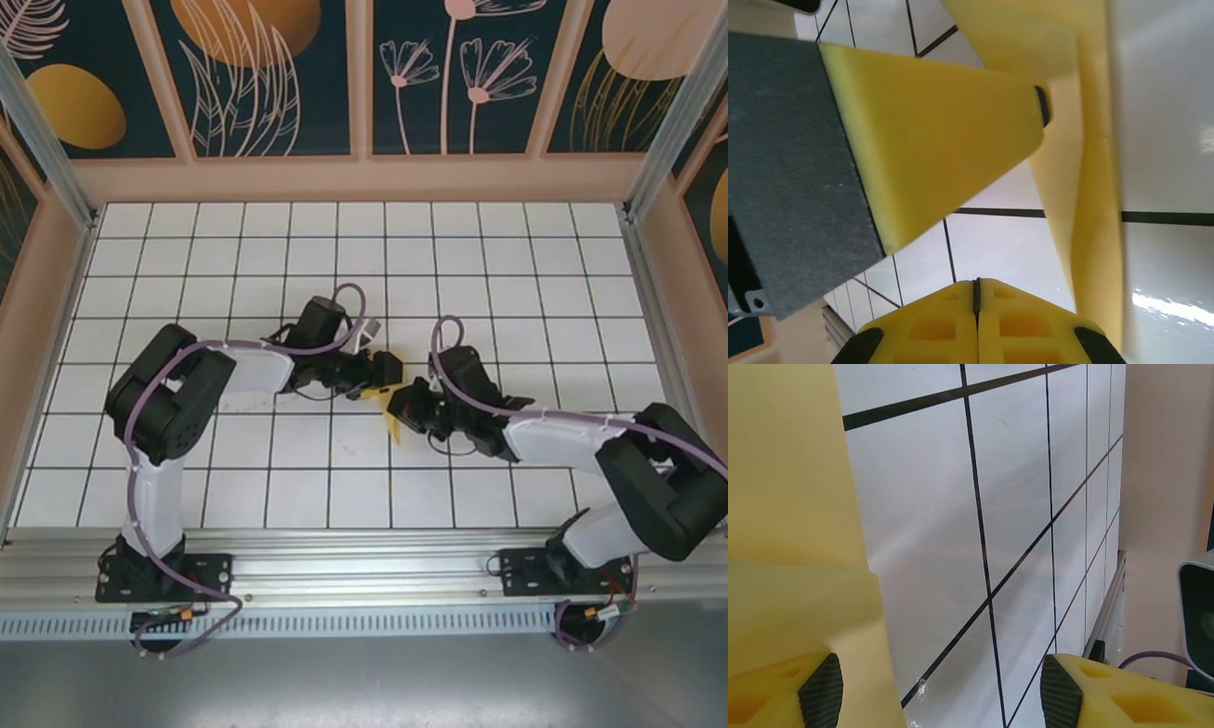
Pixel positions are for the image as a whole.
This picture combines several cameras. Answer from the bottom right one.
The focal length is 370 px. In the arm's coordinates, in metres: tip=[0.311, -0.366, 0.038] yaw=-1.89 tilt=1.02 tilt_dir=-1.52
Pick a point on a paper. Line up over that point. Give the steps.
Paper: at (742, 497)
Where the gripper would land: (855, 641)
Gap right in the picture ≈ -0.032 m
Gap up in the picture ≈ 0.044 m
Picture right, in the arm's axes = (cos(yaw), sin(yaw)) = (cos(-1.89), sin(-1.89)) = (-0.314, -0.949)
Picture up, in the arm's axes = (-sin(yaw), cos(yaw)) = (0.949, -0.314)
Move = gap right × picture right + gap up × picture up = -0.032 × (-0.314, -0.949) + 0.044 × (0.949, -0.314) = (0.052, 0.017) m
Target = tip + move = (0.311, -0.366) + (0.052, 0.017) = (0.363, -0.349) m
Length of the move = √(0.052² + 0.017²) = 0.055 m
Lined up already (within 0.02 m)? 0.055 ≥ 0.02, so no
